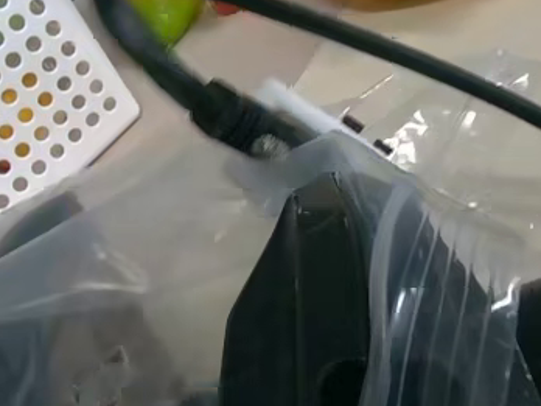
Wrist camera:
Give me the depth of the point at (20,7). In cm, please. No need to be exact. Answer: 36
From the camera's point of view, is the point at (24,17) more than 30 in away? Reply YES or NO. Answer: NO.
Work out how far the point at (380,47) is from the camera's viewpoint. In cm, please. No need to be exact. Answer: 16
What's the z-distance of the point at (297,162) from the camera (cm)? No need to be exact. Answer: 11
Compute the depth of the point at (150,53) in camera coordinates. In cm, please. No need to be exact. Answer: 10
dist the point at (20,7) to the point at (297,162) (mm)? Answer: 309
